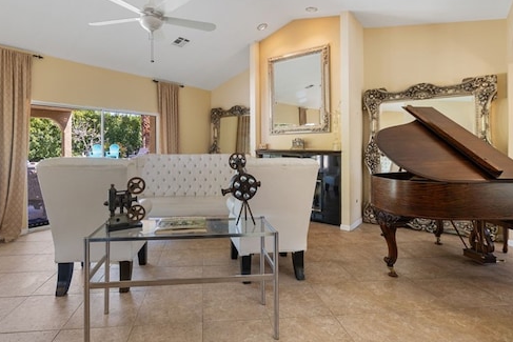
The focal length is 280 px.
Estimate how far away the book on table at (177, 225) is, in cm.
202.7
